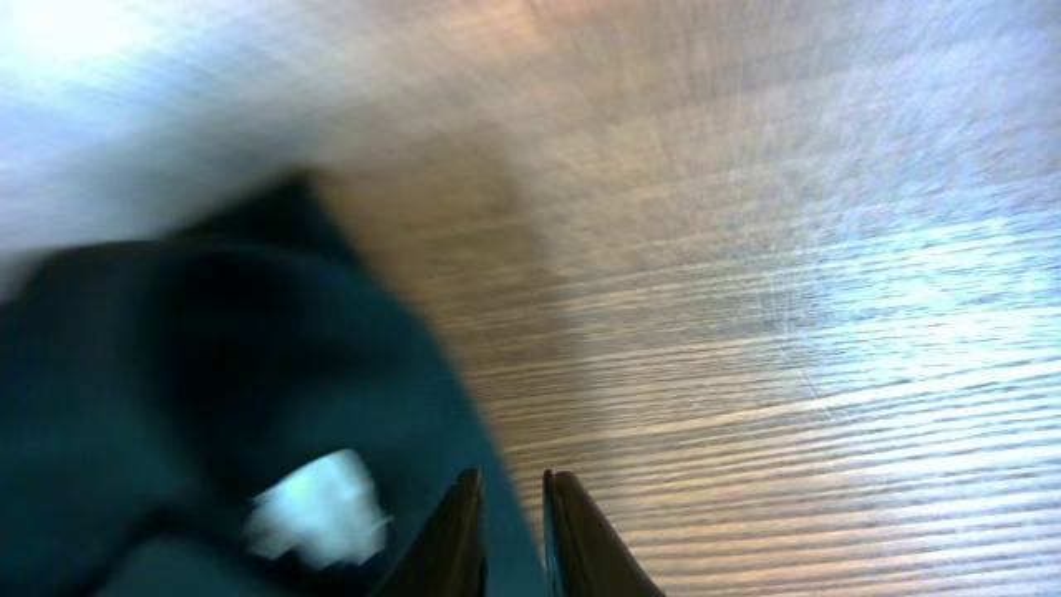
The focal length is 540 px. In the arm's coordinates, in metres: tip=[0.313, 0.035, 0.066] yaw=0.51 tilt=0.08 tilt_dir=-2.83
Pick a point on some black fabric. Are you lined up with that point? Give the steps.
Black fabric: at (216, 357)
Where the gripper would land: (545, 315)
Gap right in the picture ≈ -0.092 m
Gap up in the picture ≈ -0.007 m
Picture right, in the arm's axes = (cos(yaw), sin(yaw)) = (cos(0.51), sin(0.51)) = (0.873, 0.488)
Picture up, in the arm's axes = (-sin(yaw), cos(yaw)) = (-0.488, 0.873)
Move = gap right * picture right + gap up * picture up = -0.092 * (0.873, 0.488) + (-0.007) * (-0.488, 0.873) = (-0.077, -0.051) m
Goal = tip + move = (0.313, 0.035) + (-0.077, -0.051) = (0.236, -0.016) m
Distance to move = sqrt((-0.077)^2 + (-0.051)^2) = 0.092 m
Lined up (within 0.02 m)? 0.092 >= 0.02, so no
